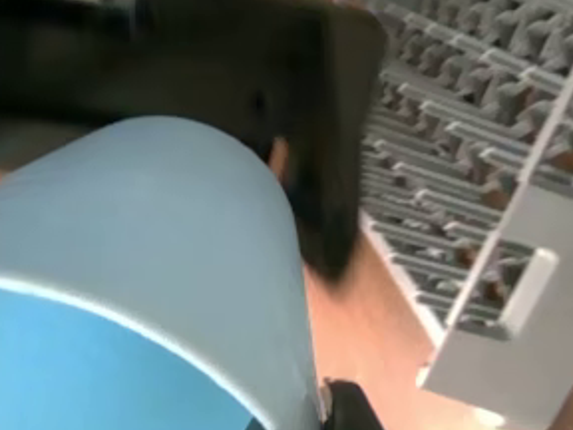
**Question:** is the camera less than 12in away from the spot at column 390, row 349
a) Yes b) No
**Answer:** b

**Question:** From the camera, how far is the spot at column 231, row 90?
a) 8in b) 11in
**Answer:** a

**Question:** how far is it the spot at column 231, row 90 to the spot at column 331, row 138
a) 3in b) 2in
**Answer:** b

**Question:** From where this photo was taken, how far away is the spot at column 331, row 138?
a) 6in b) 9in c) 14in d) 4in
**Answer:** a

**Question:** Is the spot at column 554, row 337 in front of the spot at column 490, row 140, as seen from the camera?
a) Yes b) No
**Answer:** a

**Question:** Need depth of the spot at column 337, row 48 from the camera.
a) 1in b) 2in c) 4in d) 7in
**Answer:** d

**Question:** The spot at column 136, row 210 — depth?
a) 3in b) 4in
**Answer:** a

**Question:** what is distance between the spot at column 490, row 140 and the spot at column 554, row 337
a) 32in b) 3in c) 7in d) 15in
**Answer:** c

